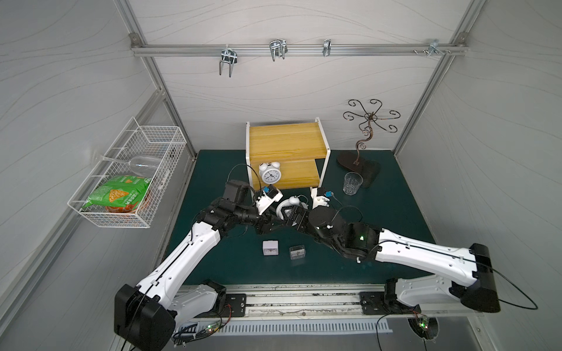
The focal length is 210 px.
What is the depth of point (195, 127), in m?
1.12
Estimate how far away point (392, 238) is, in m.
0.48
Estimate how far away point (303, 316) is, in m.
0.73
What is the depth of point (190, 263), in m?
0.46
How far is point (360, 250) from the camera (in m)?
0.49
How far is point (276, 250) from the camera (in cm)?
83.9
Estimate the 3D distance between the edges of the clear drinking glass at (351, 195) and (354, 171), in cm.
11.5
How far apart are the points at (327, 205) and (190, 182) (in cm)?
77.7
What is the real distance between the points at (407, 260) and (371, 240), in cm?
7.8
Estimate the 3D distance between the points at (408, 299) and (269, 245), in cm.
47.7
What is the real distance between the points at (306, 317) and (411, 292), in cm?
34.6
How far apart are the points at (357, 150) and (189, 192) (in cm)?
87.4
